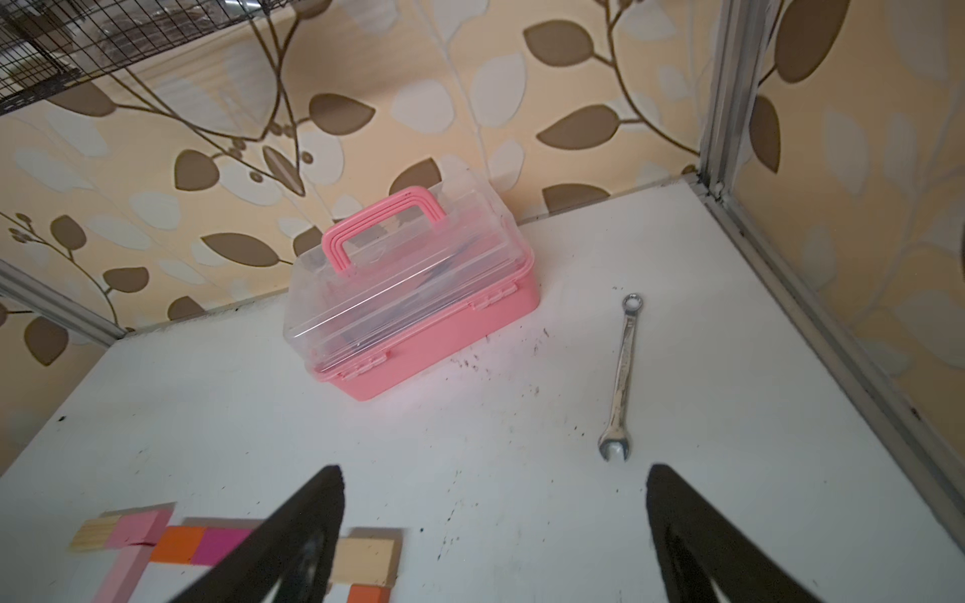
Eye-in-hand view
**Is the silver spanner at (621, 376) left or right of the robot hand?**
Right.

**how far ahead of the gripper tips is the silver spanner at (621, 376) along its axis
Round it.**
20 centimeters.

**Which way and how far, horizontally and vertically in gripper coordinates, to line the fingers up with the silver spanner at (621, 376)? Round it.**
Right 13 centimeters, then down 13 centimeters.

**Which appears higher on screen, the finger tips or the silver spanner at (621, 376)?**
The silver spanner at (621, 376).

